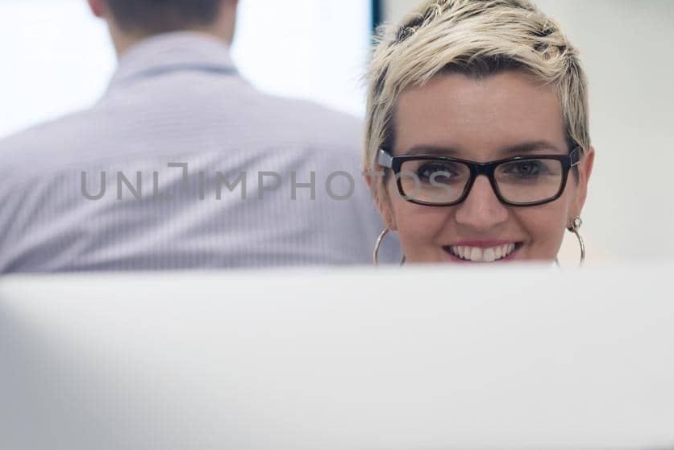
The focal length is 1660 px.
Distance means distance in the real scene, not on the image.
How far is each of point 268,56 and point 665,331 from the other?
4.51 feet

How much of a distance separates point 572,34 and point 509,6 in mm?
150

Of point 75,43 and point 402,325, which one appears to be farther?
point 75,43

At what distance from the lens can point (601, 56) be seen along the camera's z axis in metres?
6.78

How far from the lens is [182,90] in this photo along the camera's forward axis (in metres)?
1.65

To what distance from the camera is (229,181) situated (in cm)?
160

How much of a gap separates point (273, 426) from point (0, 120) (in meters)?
1.40

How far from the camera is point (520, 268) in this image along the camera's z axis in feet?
2.47

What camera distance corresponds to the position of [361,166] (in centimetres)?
155

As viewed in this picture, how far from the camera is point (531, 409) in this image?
0.70 meters

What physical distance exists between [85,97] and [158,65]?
1.21ft

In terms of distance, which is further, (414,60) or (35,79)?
(35,79)

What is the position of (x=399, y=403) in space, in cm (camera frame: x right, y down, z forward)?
(3, 8, 71)

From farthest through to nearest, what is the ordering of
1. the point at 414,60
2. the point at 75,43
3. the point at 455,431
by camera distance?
the point at 75,43
the point at 414,60
the point at 455,431

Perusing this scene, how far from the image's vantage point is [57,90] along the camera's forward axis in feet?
6.64

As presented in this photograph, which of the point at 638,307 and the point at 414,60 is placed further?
the point at 414,60

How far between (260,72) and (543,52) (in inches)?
33.9

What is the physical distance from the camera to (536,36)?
4.10 feet

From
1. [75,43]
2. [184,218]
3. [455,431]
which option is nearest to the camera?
[455,431]

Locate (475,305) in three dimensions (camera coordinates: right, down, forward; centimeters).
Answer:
(6, 4, 73)

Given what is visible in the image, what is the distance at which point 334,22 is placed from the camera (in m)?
2.07

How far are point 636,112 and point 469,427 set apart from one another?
530 centimetres

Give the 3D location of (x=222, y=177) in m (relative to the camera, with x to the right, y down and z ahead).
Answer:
(-0.11, -0.05, 1.59)
